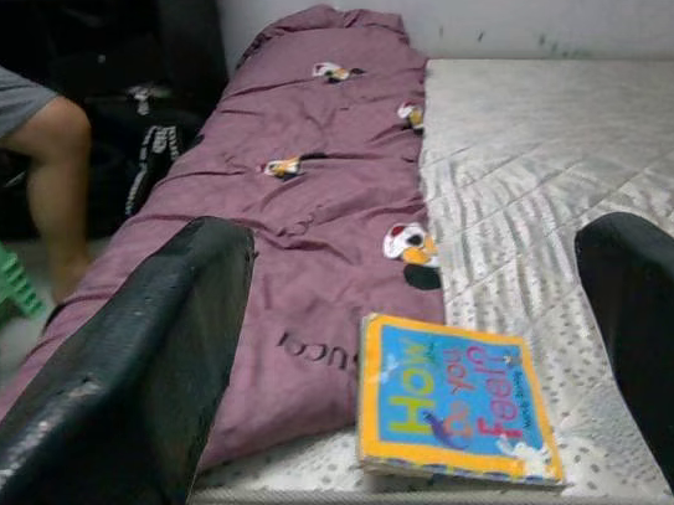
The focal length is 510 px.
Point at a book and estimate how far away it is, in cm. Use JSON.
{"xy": [457, 401], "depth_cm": 46.4}
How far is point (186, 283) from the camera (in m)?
0.070
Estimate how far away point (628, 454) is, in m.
0.443
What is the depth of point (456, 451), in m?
0.421
